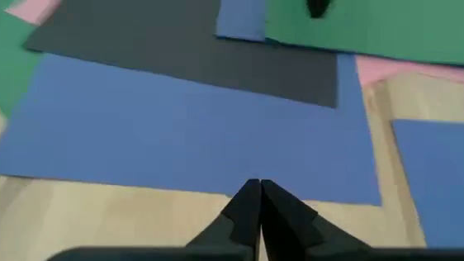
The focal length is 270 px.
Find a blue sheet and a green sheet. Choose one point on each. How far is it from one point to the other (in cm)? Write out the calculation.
Blue sheet: pixel (112, 125), depth ≈ 23.6 cm
Green sheet: pixel (435, 31), depth ≈ 32.6 cm
Gap across the image ≈ 37.5 cm
Depth gap = 32.6 − 23.6 = 9.0 cm
Distance = √(gap across the image² + depth gap²) = √(37.5² + 9.0²) = 38.6 cm
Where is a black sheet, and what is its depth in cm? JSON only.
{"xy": [149, 35], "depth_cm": 29.5}
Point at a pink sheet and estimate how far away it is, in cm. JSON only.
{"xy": [376, 68], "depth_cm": 29.8}
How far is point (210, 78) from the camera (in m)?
0.272
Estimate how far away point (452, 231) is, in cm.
21.2
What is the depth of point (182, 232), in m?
0.195
